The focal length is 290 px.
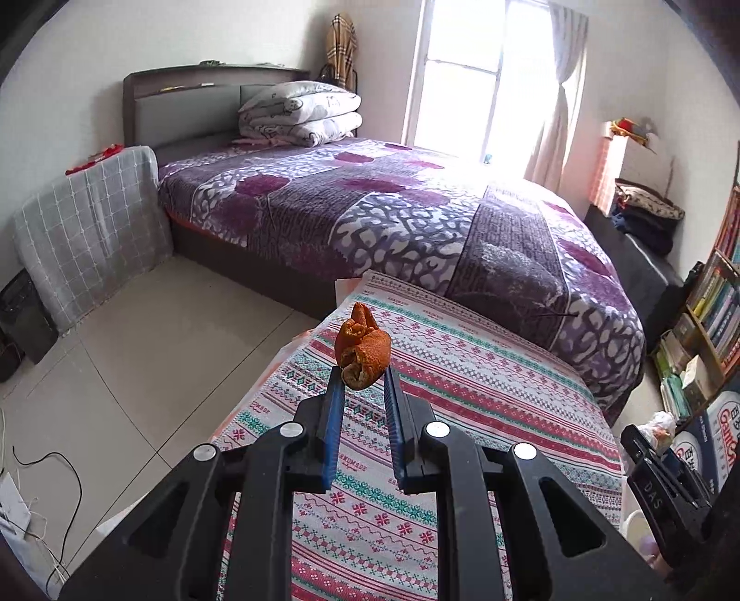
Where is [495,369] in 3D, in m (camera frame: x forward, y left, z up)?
(0.423, -0.214, -0.103)

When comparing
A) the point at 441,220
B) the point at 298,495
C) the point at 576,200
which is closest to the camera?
the point at 298,495

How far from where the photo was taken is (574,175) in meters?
1.70

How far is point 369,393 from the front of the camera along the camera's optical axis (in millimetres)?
377

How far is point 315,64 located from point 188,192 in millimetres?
1837

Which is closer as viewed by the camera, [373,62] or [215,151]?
[215,151]

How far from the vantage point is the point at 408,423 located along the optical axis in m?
0.08

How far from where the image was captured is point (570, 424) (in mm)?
345

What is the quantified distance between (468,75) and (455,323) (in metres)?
2.46

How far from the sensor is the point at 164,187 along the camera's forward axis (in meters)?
0.84

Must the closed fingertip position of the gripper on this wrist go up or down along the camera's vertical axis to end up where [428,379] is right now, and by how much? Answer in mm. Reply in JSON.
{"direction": "down", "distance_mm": 72}

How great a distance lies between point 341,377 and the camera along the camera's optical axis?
4.33 inches

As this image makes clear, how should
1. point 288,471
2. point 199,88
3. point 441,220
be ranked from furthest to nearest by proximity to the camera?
point 199,88 > point 441,220 > point 288,471

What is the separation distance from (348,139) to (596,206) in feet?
6.43

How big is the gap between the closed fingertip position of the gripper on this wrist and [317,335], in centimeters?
32.6

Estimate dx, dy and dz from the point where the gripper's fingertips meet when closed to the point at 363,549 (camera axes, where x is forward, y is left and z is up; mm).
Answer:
(89, 1, -223)

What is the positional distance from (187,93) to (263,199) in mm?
1090

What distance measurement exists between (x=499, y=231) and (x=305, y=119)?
1.22m

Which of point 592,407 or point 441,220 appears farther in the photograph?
point 441,220

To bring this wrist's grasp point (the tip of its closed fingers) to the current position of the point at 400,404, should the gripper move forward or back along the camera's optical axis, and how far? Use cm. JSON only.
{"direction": "back", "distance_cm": 4.1}

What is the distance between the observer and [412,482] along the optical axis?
0.205 feet

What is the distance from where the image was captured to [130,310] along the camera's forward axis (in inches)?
30.33

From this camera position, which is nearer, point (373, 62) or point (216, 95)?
point (216, 95)

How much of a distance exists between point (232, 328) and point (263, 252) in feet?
0.82

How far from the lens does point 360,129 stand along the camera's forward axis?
91.62 inches

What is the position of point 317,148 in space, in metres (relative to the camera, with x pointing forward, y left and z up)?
(1.331, 0.249, 0.834)

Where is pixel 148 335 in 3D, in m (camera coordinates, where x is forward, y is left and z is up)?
(0.708, 0.683, -0.093)
